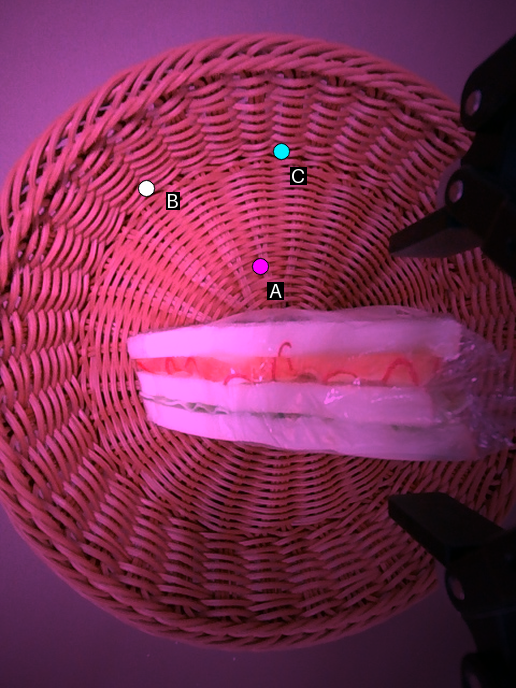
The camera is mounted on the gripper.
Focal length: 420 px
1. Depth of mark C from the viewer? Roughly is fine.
approx. 227 millimeters
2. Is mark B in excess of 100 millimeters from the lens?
yes
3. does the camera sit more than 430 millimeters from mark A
no
